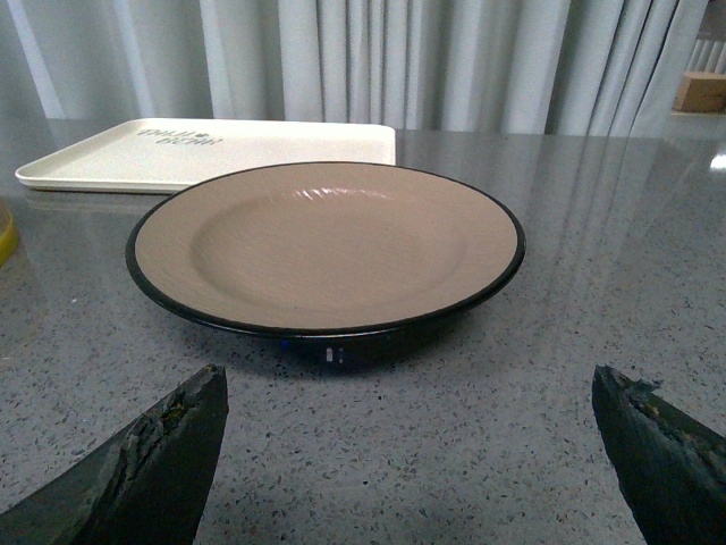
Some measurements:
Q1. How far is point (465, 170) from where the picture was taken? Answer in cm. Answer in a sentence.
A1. From the lens, point (465, 170) is about 52.2 centimetres away.

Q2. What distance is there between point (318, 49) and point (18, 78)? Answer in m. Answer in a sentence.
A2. Point (318, 49) and point (18, 78) are 0.483 metres apart.

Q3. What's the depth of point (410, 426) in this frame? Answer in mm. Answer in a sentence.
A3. Along the camera's viewing axis, point (410, 426) is 199 millimetres out.

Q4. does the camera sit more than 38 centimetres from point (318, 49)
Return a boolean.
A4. true

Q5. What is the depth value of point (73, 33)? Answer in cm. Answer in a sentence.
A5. Point (73, 33) sits 67.1 centimetres from the camera.

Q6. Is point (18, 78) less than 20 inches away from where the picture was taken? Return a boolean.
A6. false

